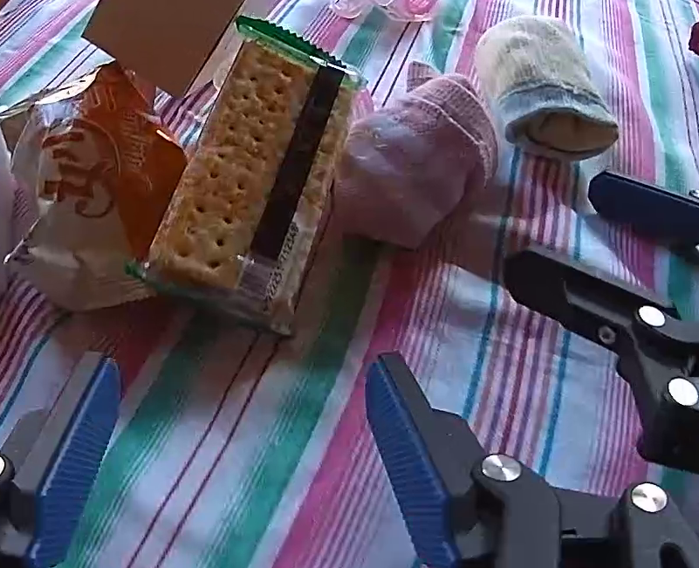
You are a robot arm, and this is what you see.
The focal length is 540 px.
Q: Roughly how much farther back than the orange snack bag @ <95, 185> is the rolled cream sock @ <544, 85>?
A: 4 cm
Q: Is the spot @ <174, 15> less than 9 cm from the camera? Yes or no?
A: no
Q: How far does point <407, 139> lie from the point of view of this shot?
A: 18 cm
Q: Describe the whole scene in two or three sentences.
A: Black gripper fingers, some with blue pads, reach over a striped cloth in pink, green, white and blue. Beyond them are a clear-wrapped pack of crackers, an orange and cream snack bag, and two rolled-up socks, one pink and one cream with a grey-blue band. A piece of brown cardboard and some clear pinkish plastic items are partly visible at the top.
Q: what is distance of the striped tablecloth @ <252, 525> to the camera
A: 15 cm
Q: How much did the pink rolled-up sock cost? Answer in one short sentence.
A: I can't tell its price from the photo.
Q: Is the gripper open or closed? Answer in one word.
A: Open
